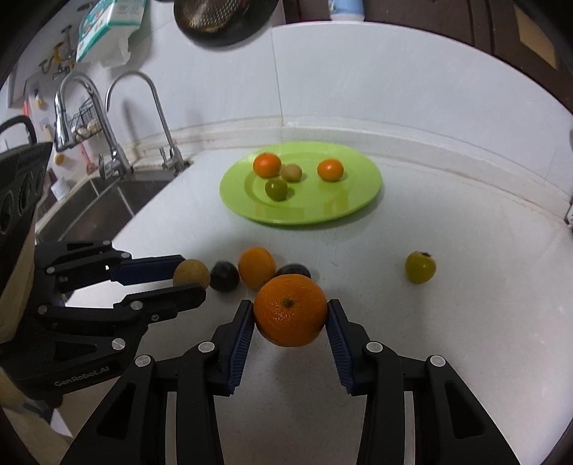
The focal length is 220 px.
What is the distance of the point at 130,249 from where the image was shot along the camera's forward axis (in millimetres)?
256

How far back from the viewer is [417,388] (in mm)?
61

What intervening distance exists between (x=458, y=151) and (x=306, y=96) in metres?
0.290

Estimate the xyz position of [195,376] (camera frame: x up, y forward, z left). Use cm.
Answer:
(-4.3, 5.9, 3.1)

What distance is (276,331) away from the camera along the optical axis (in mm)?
103

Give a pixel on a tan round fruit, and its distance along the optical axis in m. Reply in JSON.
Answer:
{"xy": [191, 273], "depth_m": 0.137}

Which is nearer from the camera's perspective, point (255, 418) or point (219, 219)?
point (255, 418)

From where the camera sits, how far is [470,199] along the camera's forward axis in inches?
9.96

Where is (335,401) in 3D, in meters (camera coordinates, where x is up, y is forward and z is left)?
(-0.109, 0.124, -0.032)

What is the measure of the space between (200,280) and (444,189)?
13.65 inches

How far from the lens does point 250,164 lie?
0.332 m

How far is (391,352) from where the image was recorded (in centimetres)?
7.1

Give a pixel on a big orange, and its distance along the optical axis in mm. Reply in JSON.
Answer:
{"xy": [290, 309], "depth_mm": 104}

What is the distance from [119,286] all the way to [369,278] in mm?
288

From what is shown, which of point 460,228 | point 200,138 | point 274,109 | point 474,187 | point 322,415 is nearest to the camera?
point 322,415

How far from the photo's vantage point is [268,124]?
38.9cm

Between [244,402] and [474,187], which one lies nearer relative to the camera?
[244,402]

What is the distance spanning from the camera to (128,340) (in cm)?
7.6

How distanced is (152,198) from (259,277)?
0.331 meters
